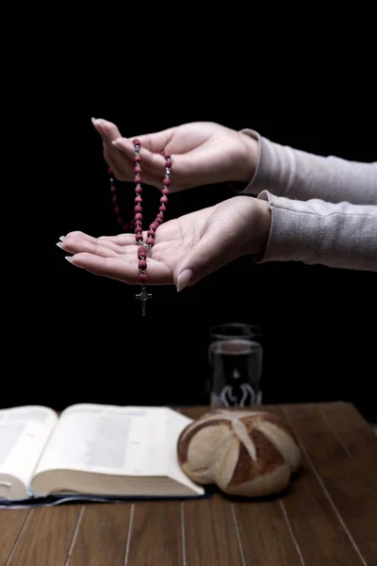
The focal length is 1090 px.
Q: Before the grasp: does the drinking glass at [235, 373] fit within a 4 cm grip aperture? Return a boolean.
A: false
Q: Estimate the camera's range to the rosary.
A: 102 cm
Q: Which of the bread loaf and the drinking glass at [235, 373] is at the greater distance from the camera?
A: the drinking glass
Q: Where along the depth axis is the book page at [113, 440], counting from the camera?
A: 128 cm
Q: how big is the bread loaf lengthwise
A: 14 cm
